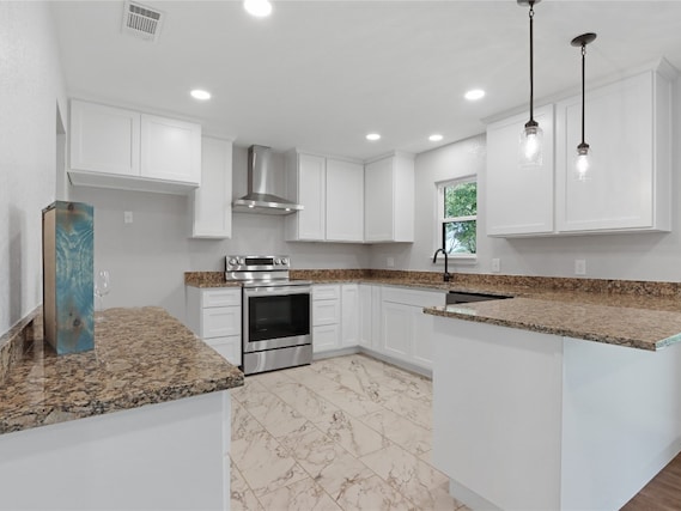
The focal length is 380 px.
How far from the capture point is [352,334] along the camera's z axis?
4381 millimetres

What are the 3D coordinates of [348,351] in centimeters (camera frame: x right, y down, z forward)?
(10, 114, 448)

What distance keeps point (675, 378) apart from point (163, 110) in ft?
13.2

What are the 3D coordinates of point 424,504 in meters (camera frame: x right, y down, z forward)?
(0.39, 1.16, 1.74)

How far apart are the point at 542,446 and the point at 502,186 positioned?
2.24 m

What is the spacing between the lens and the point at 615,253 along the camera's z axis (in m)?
2.68

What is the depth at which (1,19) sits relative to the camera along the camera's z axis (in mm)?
1021

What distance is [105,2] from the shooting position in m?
1.89

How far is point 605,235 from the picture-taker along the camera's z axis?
8.92ft

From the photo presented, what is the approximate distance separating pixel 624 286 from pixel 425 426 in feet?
5.67

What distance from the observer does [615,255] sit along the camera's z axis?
8.81 ft

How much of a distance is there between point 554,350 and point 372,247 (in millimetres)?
3845

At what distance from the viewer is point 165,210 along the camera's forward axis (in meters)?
3.89

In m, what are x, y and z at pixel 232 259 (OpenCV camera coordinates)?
(-1.16, 0.04, 4.12)

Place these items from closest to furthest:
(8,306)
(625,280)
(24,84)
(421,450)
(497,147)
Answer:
(8,306) → (24,84) → (421,450) → (625,280) → (497,147)

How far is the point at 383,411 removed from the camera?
2.79 metres

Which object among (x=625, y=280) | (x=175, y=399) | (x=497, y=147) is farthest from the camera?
(x=497, y=147)

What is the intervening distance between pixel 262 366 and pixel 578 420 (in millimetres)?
2953

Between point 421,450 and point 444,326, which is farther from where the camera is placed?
point 421,450

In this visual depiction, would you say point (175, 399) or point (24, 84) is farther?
point (24, 84)

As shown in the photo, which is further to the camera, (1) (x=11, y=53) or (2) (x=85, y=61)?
(2) (x=85, y=61)

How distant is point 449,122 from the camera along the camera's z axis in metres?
3.39

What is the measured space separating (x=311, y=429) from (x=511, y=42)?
2.66m
